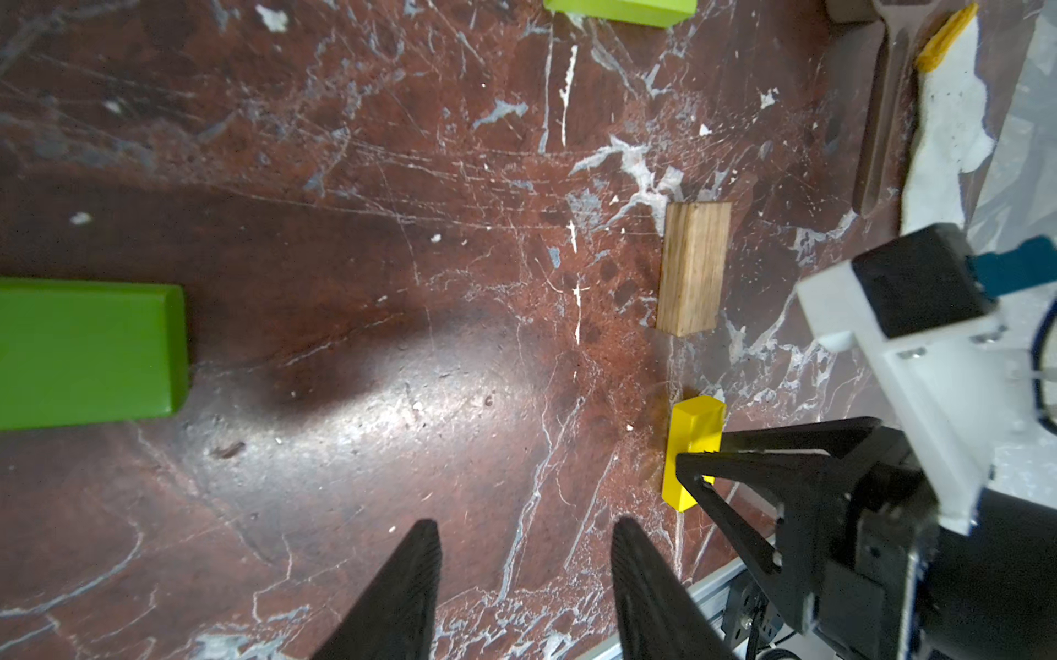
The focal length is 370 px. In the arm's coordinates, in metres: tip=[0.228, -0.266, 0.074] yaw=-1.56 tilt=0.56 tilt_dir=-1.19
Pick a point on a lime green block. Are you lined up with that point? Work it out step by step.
Lime green block: pixel (93, 340)
Going straight down, the gripper lands at: (445, 424)
Gap right in the picture ~ -0.082 m
Gap up in the picture ~ 0.050 m
Picture right, in the arm's axes = (cos(yaw), sin(yaw)) = (cos(-1.56), sin(-1.56)) = (0.011, -1.000)
Picture up, in the arm's axes = (-sin(yaw), cos(yaw)) = (1.000, 0.011)
Move = gap right * picture right + gap up * picture up = -0.082 * (0.011, -1.000) + 0.050 * (1.000, 0.011) = (0.049, 0.083) m
Target = tip + move = (0.228, -0.266) + (0.049, 0.083) = (0.277, -0.183) m
Length of the move = sqrt(0.049**2 + 0.083**2) = 0.096 m
Lined up (within 0.02 m)? 0.096 >= 0.02, so no
